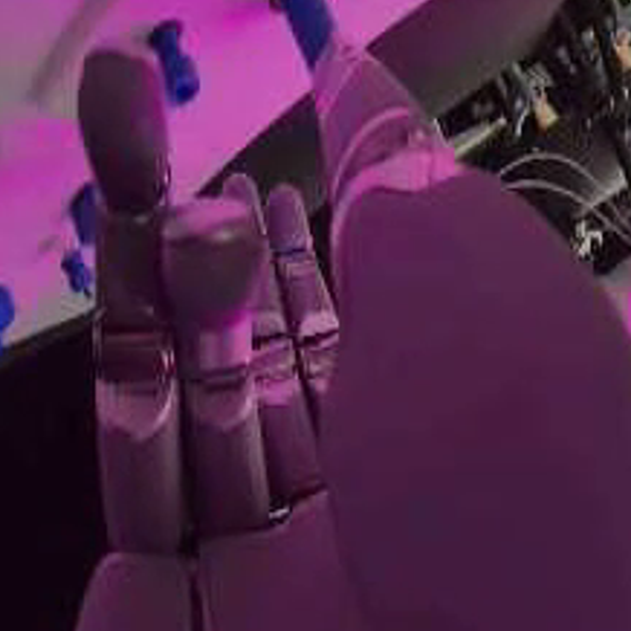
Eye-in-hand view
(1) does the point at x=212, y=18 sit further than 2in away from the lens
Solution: yes
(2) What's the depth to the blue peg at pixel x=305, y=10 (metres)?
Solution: Maybe 0.117m.
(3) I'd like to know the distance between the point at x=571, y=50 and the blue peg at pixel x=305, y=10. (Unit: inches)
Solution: About 20.9in.
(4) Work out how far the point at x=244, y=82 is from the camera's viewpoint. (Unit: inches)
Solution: The camera is 6.9in from the point at x=244, y=82.
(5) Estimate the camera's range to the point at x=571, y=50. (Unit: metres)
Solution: The depth is 0.425m.
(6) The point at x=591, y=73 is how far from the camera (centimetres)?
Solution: Roughly 42.6cm.
